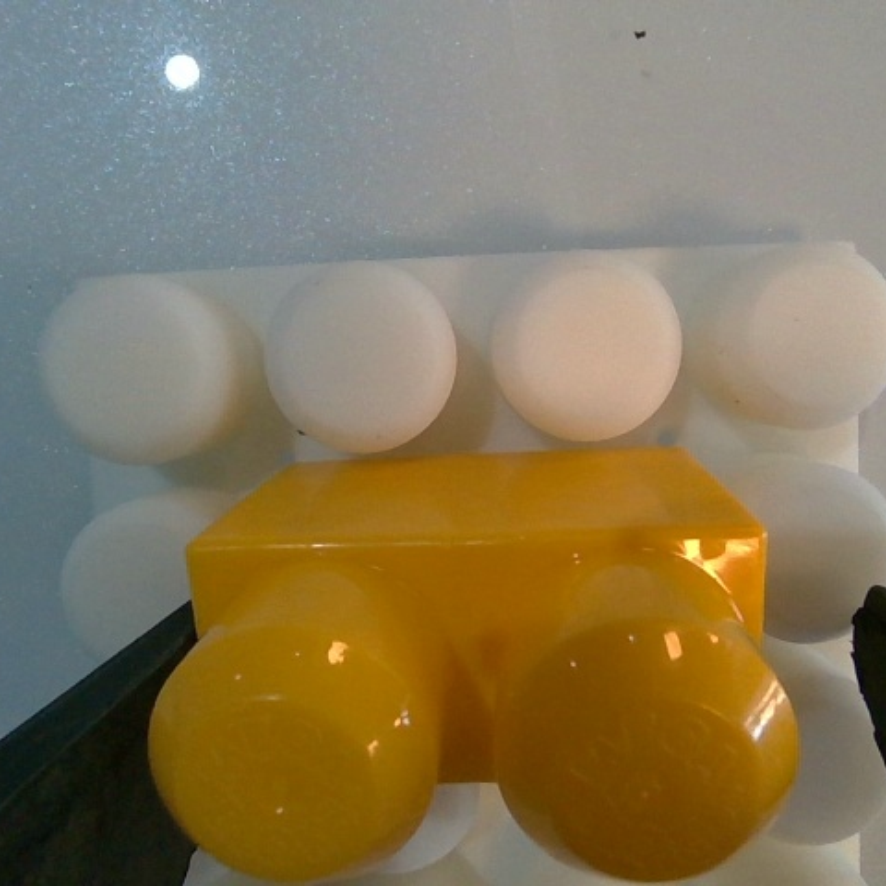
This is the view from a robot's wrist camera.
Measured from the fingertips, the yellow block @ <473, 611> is 3.0 centimetres away.
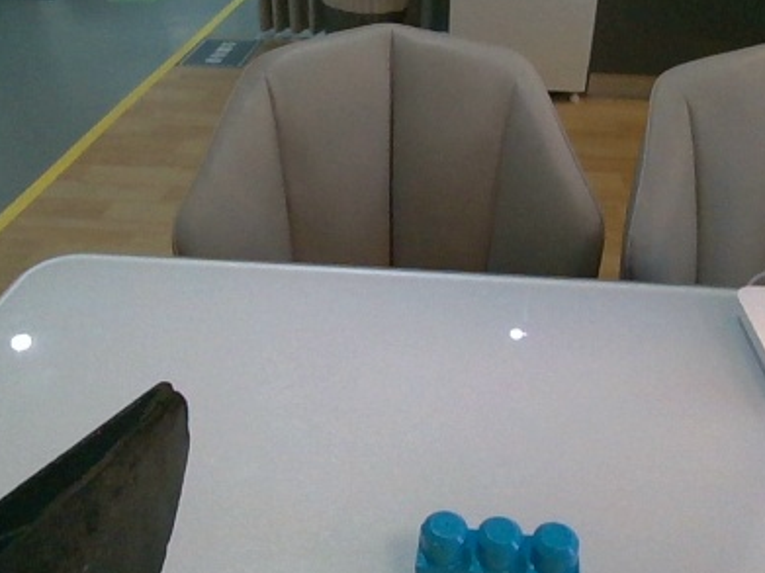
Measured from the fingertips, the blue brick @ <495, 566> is 37.7 centimetres away.
